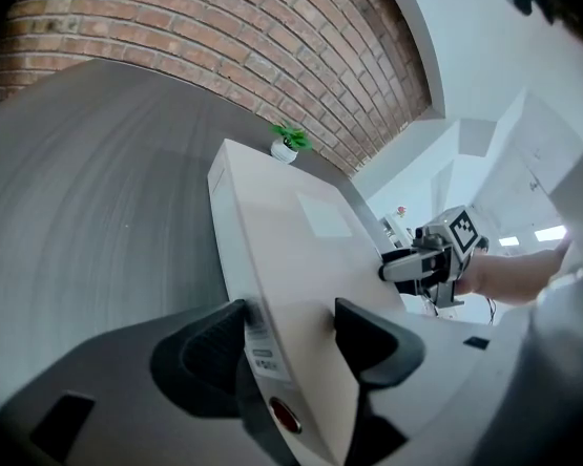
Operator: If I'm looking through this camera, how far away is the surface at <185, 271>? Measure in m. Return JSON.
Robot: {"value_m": 0.110}
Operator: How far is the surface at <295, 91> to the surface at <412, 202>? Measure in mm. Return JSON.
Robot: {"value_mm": 1817}
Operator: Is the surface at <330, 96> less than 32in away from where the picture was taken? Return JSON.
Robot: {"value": true}
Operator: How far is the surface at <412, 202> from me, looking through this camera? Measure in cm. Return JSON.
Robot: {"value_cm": 159.0}
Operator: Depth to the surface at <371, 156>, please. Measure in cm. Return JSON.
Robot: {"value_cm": 84.6}
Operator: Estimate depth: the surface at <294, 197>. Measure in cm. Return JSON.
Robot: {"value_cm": 13.6}
